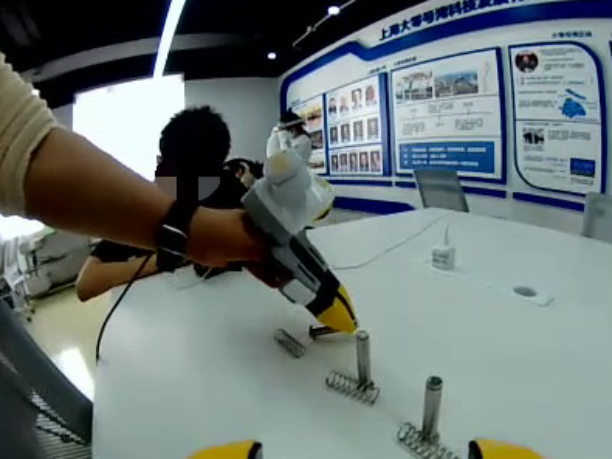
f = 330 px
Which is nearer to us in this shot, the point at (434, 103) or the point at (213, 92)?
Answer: I'd say the point at (434, 103).
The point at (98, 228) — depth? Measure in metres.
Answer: Around 0.28 metres.
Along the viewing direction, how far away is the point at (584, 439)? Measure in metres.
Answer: Estimated at 0.14 metres.
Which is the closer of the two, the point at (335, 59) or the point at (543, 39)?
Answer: The point at (543, 39) sits closer.
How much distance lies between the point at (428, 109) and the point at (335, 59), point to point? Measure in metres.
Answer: About 1.60 metres.
